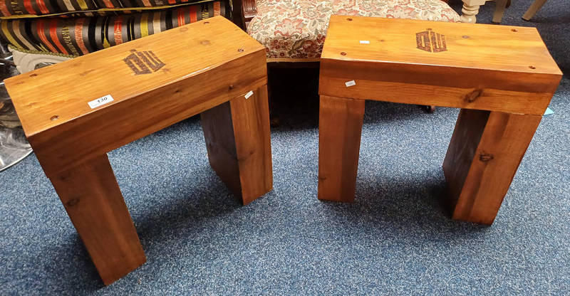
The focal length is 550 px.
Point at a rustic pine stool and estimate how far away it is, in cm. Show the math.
Position in the image: (140, 110)
Edge pixels: (44, 170), (264, 65)
Apparent span = sqrt((264 - 44)**2 + (170 - 65)**2) = 244 px
Physical span ~ 46.1 cm
Distance = focal length * physical span / apparent span = 550 * 46.1 / 244 = 103.9 cm
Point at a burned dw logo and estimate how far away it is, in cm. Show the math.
Position in the image: (143, 62)
Edge pixels: (122, 59), (164, 65)
Apparent span = sqrt((164 - 122)**2 + (65 - 59)**2) = 42 px
Physical span ~ 8.1 cm
Distance = focal length * physical span / apparent span = 550 * 8.1 / 42 = 106.1 cm
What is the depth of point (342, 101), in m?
1.120
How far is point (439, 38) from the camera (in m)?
1.127
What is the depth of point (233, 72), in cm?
108.2
